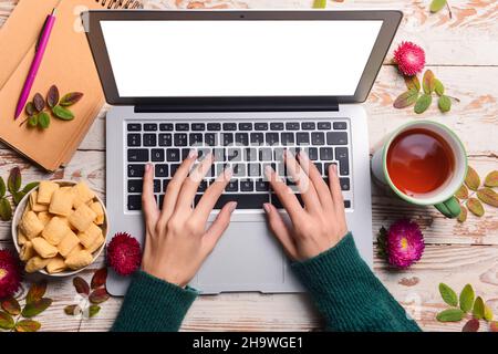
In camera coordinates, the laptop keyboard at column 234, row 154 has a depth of 92.9 cm.
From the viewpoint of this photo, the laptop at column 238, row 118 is 93.4 cm away.
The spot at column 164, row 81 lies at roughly 89.2 cm from the camera.
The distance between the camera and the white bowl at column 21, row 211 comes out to 88.8 cm.
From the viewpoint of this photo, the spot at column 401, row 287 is 95.8 cm away.
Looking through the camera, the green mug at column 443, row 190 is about 89.9 cm away.
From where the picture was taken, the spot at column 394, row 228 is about 94.6 cm away.
